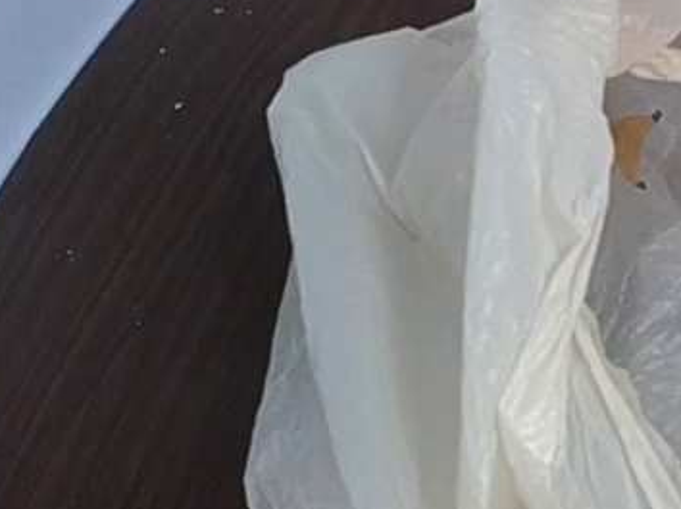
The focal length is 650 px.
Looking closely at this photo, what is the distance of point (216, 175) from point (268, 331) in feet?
0.418

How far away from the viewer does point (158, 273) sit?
1.301 ft

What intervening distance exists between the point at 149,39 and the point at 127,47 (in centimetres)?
2.5

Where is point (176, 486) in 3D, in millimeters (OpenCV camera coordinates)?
(-88, 121, 318)

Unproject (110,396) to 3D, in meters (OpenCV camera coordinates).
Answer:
(-0.137, 0.082, 0.362)

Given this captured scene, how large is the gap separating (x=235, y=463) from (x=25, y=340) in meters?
0.197

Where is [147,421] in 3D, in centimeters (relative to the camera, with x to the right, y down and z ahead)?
(-11.0, 9.2, 34.5)

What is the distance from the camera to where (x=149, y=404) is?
0.350 meters

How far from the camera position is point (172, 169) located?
1.449ft

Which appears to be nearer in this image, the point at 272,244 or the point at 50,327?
the point at 272,244

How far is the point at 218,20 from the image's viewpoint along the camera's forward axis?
522 millimetres

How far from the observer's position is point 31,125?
553 mm

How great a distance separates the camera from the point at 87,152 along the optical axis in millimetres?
492

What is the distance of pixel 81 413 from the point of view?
0.364m

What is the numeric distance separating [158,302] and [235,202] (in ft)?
0.258

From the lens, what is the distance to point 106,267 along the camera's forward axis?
16.41 inches

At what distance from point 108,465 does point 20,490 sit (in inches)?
2.93

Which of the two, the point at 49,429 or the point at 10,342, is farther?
the point at 10,342

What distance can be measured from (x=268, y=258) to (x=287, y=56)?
0.174m

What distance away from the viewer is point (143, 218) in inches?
16.86
